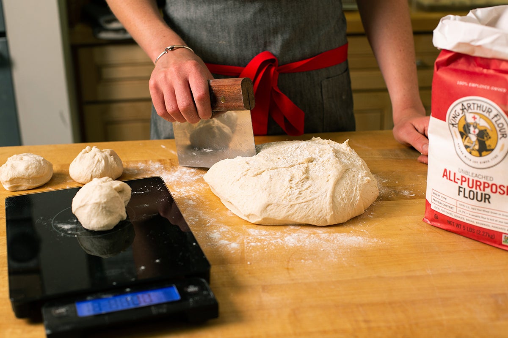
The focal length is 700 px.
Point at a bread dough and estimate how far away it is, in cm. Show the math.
Position in the image: (295, 183)
Opposite edges: (208, 183), (376, 183)
Size in the image = 376 - 208 = 168 px
Real size ≈ 24.6 cm
Distance = focal length * real size / size in the image = 700 * 24.6 / 168 = 102.5 cm
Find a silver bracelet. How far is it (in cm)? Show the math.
Position in the image: (171, 49)
Opposite edges: (153, 62), (186, 45)
Size in the image = sqrt((186 - 153)^2 + (62 - 45)^2) = 37 px
Real size ≈ 6.1 cm
Distance = focal length * real size / size in the image = 700 * 6.1 / 37 = 115.4 cm
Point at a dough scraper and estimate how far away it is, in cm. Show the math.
Position in the image: (219, 126)
Opposite edges: (189, 165), (252, 83)
Size in the image = sqrt((252 - 189)^2 + (165 - 83)^2) = 103 px
Real size ≈ 17.1 cm
Distance = focal length * real size / size in the image = 700 * 17.1 / 103 = 116.2 cm
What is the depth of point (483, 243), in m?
0.942
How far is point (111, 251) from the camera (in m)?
0.887
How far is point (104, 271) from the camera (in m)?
0.848
